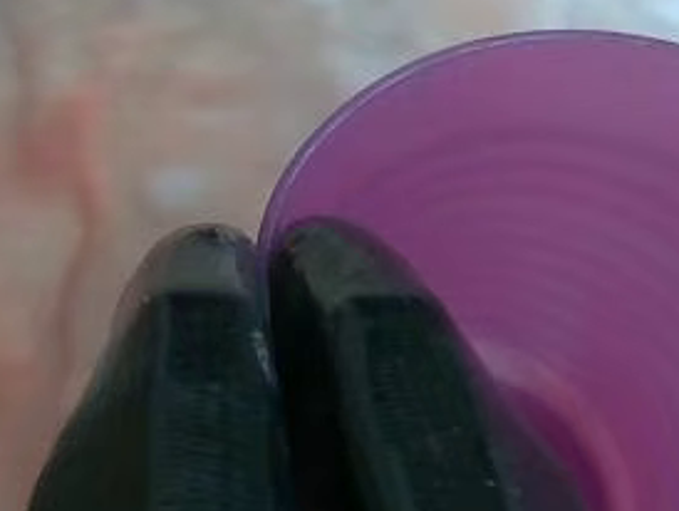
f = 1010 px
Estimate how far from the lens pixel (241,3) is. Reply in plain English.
Somewhere near 22.4 cm.
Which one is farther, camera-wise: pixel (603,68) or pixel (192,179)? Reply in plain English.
Pixel (192,179).
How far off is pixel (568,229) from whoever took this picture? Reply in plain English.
Looks like 13.7 cm.
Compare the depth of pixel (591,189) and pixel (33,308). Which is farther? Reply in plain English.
That would be pixel (33,308).
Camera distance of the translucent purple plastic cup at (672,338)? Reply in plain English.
Close to 13.8 cm.
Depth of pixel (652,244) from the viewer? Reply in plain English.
13.5 cm from the camera.
